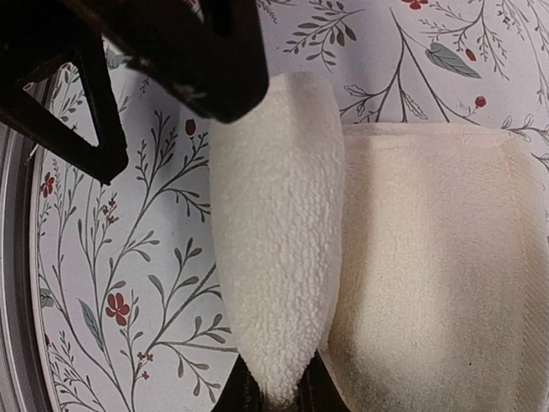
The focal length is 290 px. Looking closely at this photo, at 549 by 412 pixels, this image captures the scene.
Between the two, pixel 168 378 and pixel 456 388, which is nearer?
pixel 456 388

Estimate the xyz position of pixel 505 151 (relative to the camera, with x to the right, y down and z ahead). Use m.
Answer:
(0.107, -0.024, 0.106)

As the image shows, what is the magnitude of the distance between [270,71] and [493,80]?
4.79 inches

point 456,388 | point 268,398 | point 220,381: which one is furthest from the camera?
point 220,381

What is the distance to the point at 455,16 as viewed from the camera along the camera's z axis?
0.128 meters

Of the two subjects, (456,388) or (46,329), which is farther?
(46,329)

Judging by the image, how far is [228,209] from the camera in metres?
0.079

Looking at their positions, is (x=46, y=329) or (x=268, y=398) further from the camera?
(x=46, y=329)

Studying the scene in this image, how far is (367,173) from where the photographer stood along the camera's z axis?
111mm

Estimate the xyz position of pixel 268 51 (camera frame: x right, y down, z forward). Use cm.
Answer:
(-0.4, -7.9, 13.7)

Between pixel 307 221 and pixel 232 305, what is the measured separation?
0.097 feet

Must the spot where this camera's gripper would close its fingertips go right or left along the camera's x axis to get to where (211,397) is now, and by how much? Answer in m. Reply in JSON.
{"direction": "left", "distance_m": 0.031}

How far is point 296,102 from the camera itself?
0.256 feet

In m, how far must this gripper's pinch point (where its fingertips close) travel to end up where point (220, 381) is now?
0.041

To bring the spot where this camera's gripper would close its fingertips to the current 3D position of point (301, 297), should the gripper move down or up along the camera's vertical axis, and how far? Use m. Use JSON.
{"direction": "up", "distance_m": 0.029}

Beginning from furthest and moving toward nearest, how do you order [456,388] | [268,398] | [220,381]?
[220,381] → [456,388] → [268,398]

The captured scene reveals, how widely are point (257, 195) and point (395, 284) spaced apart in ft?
0.206

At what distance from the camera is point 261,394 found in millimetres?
63

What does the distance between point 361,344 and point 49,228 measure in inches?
6.94

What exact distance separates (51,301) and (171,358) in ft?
0.285

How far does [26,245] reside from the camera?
14.8 cm

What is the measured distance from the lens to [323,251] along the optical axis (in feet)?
0.246

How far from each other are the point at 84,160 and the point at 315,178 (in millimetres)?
89

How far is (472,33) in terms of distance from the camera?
0.124 meters

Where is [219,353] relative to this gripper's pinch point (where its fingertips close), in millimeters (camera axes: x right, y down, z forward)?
(-26, 12, 21)

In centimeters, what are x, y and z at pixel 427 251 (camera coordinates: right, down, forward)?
(5.7, 1.8, 10.0)

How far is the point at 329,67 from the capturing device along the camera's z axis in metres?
0.131
